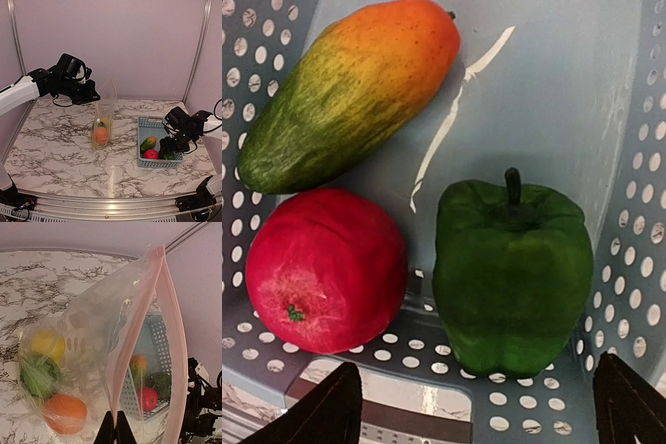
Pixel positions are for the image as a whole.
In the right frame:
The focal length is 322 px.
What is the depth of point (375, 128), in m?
0.126
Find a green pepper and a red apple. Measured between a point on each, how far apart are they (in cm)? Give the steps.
Green pepper: pixel (513, 276), depth ~ 11.0 cm
Red apple: pixel (326, 270), depth ~ 10.7 cm
Offset across the image ~ 6.7 cm
Depth offset = 11.0 - 10.7 = 0.3 cm
Straight-line distance = sqrt(offset across the image**2 + depth offset**2) = sqrt(6.7**2 + 0.3**2) = 6.7 cm
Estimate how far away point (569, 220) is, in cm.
12.0
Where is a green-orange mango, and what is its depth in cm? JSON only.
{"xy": [345, 90], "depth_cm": 10.5}
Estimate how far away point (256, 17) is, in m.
0.107
